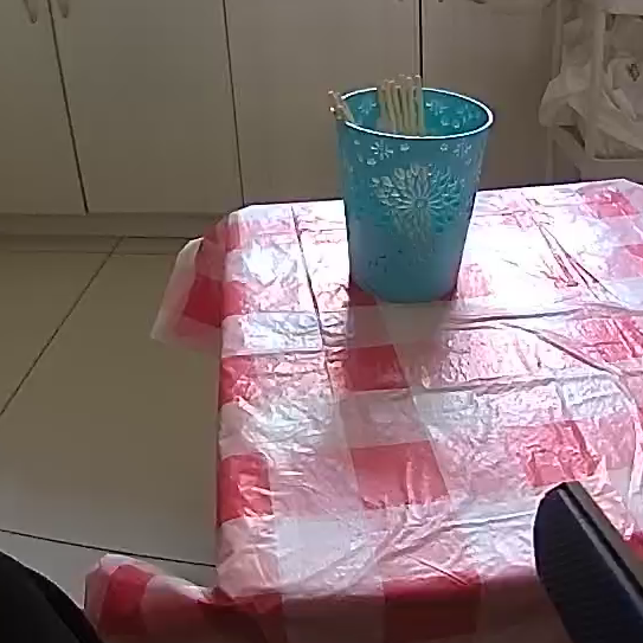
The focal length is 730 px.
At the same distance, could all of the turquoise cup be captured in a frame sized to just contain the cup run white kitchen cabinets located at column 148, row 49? yes
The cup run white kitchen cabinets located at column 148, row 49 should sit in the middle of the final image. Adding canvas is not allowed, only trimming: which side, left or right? right
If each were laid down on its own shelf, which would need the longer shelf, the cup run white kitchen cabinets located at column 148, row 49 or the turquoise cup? the cup run white kitchen cabinets
